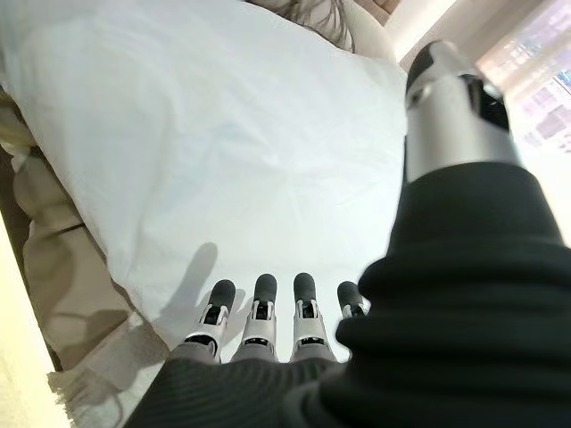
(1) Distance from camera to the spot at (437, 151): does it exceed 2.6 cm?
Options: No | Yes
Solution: Yes
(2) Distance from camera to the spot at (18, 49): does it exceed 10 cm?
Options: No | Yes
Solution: Yes
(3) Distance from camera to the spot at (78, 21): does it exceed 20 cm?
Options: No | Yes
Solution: Yes
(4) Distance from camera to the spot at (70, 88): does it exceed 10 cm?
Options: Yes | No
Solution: Yes
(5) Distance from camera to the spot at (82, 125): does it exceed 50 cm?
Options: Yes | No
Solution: No
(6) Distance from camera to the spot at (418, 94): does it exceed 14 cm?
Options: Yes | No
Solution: No
